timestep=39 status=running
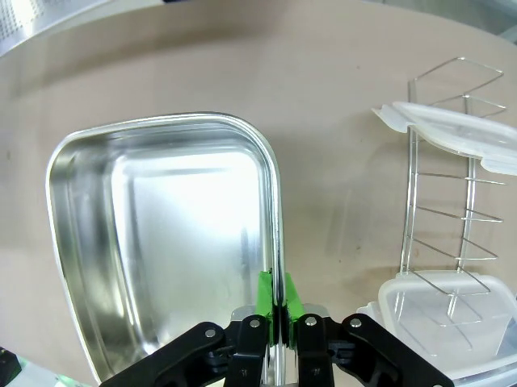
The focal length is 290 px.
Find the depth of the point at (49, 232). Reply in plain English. Looking through the camera, the point at (49, 232) is about 35.0 cm away.
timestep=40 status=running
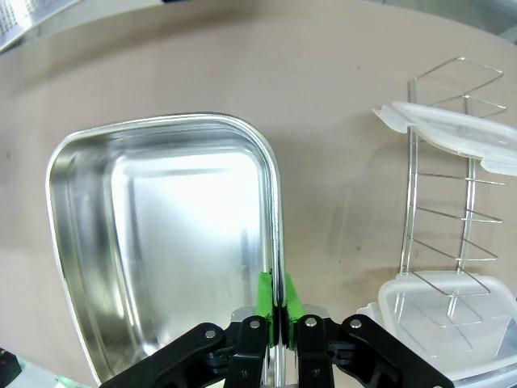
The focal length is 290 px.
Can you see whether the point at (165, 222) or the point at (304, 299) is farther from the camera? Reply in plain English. Of the point at (165, 222) and the point at (304, 299), the one sitting further away is the point at (304, 299).
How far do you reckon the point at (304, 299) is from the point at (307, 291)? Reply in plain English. A string stretched from the point at (304, 299) to the point at (307, 291) would measure 1.1 cm.
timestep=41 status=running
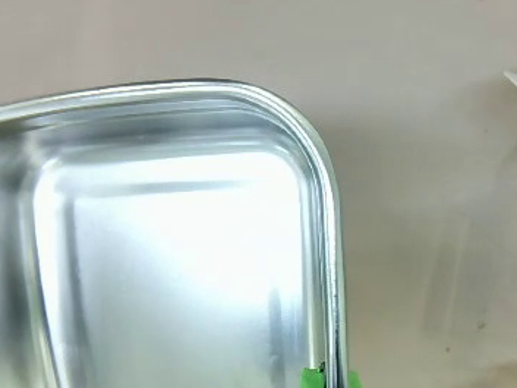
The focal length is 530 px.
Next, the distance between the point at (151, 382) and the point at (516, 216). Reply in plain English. The Euclidean distance from the point at (151, 382) to the point at (516, 216) measures 24.3 cm.
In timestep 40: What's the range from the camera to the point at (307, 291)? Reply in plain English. The distance from the camera to the point at (307, 291) is 33.1 cm.
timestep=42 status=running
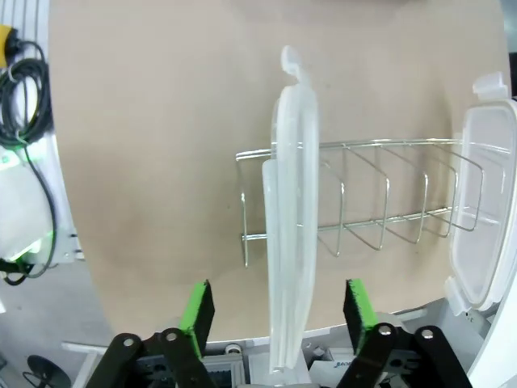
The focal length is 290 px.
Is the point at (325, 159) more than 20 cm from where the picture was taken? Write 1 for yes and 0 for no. 1
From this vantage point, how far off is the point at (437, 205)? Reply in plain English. The camera sees the point at (437, 205) at a depth of 32.2 cm.
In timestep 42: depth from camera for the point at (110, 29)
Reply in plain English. The scene depth at the point at (110, 29) is 23.4 cm.
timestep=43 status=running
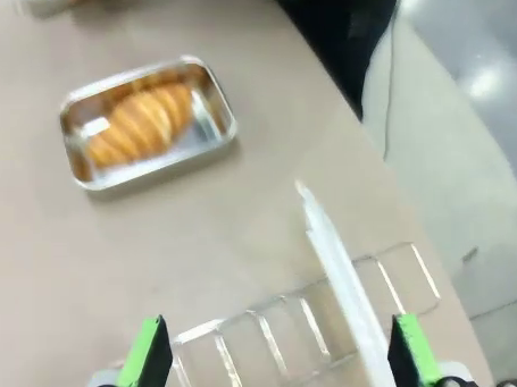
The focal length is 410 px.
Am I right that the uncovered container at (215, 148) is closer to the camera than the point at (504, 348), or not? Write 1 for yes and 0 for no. 1
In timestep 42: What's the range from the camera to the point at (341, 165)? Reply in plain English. The scene depth at the point at (341, 165) is 29.6 cm.
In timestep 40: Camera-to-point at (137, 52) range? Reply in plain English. The point at (137, 52) has a depth from the camera of 31.3 cm.
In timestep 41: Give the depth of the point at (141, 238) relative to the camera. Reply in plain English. The range from the camera to the point at (141, 238) is 27.7 cm.
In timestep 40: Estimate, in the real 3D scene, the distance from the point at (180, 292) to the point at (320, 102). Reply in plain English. The estimated distance from the point at (320, 102) to the point at (180, 292) is 26.2 cm.
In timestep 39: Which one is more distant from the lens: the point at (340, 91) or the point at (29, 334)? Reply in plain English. Of the point at (340, 91) and the point at (29, 334), the one sitting further away is the point at (29, 334).
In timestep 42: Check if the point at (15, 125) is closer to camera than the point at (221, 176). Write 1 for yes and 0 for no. 0
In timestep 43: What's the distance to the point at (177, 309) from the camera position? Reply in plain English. Seen from the camera, the point at (177, 309) lies at a depth of 40.5 cm.
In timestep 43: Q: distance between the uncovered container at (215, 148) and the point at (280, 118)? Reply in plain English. Straight-line distance, the uncovered container at (215, 148) to the point at (280, 118): 10.4 cm.
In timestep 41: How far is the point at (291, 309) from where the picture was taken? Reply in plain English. The camera sees the point at (291, 309) at a depth of 27.4 cm.
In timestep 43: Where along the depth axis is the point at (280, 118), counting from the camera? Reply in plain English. From the look of it, the point at (280, 118) is 50.2 cm from the camera.
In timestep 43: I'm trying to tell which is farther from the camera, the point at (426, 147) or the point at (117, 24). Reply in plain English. Given the point at (426, 147) and the point at (117, 24), the farther one from the lens is the point at (426, 147).
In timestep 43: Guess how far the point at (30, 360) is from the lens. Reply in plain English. Measured from the camera, the point at (30, 360) is 36.8 cm away.
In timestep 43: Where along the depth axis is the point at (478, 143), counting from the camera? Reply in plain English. The point at (478, 143) appears at a camera distance of 161.5 cm.
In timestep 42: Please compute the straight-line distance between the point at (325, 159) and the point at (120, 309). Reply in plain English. The vector from the point at (325, 159) to the point at (120, 309) has a length of 30.6 cm.
